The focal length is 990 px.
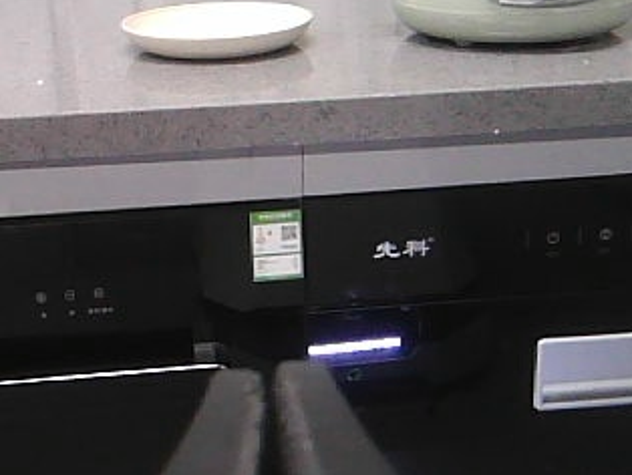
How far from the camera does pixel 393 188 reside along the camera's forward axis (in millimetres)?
869

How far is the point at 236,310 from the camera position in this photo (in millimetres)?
895

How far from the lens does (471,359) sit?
946 millimetres

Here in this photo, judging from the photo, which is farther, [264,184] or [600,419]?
[600,419]

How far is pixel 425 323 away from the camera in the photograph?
36.44 inches

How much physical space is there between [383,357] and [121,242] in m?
0.264

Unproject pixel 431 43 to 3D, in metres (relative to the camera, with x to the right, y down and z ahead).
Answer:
(0.117, -0.197, 1.013)

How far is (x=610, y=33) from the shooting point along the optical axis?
3.366ft

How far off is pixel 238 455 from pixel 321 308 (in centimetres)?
81.2

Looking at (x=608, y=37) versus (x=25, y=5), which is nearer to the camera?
(x=608, y=37)

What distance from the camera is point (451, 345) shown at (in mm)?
938

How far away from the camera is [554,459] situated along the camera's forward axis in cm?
100.2

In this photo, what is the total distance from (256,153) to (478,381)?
1.021 feet

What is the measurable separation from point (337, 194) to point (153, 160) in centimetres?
16.1

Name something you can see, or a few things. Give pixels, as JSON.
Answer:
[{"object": "cream round plate", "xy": [218, 31]}]

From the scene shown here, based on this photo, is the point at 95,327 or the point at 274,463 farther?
the point at 95,327

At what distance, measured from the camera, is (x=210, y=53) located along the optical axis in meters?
0.940

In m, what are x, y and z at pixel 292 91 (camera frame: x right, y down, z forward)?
(-0.020, -0.124, 0.844)
